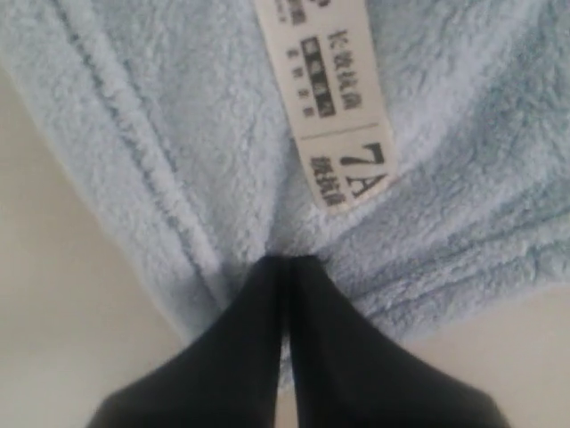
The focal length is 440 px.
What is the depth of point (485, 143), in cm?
9.9
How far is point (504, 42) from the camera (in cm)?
9.1
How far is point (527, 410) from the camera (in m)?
0.14
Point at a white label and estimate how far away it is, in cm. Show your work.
Position in the image: (333, 98)
Endpoints: (285, 109), (379, 85)
Size in pixels = sqrt((379 - 285)^2 + (109 - 85)^2) = 97 px
Physical size ≈ 2.0 cm
Distance from the camera = focal length * physical size / size in pixels = 440 * 2.0 / 97 = 9.1 cm
